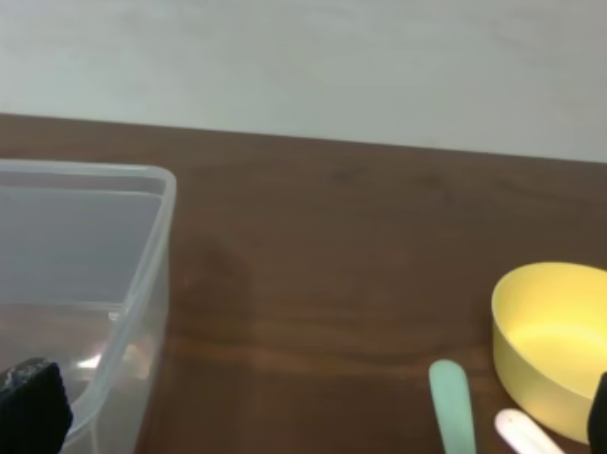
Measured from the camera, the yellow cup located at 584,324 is 36.0 cm away.
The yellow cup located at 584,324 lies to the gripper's right.
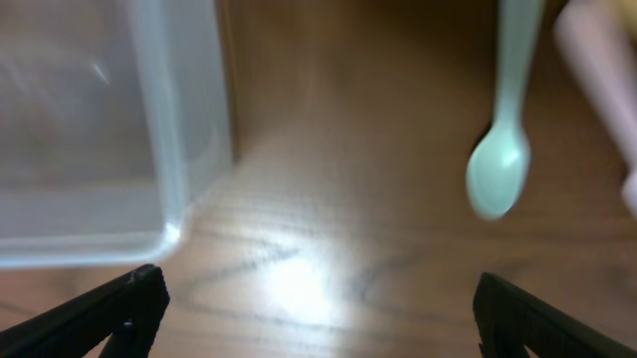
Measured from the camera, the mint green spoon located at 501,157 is 19.6 cm away.
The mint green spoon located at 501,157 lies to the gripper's right.
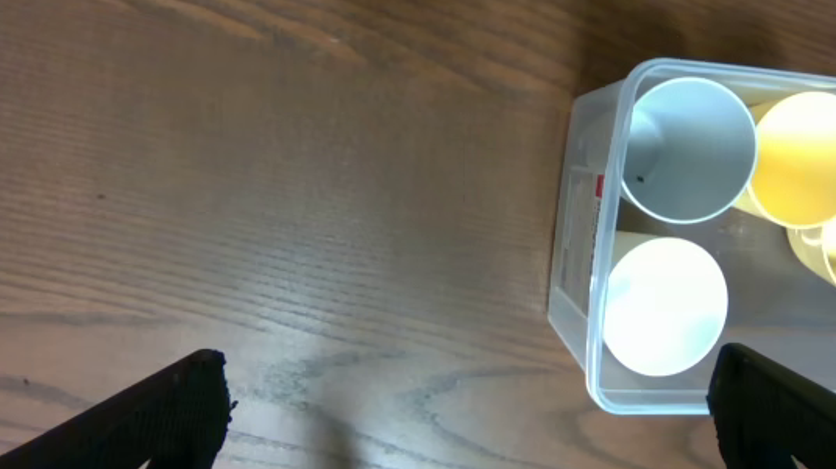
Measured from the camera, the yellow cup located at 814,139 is 29.8 cm away.
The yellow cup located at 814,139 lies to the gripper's right.
